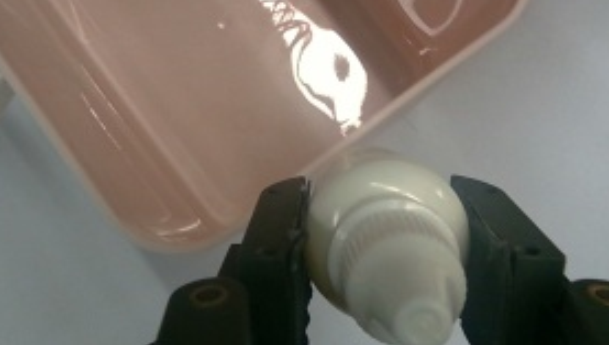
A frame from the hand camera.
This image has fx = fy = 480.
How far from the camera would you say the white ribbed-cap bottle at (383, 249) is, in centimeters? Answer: approximately 7.5 centimeters
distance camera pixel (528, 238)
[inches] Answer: approximately 3.0 inches
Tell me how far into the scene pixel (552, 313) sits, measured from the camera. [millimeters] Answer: approximately 72 millimeters
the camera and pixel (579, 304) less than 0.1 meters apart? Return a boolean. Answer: true
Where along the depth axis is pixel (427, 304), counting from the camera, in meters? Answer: approximately 0.068 meters
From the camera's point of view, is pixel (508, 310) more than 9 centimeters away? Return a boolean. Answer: false
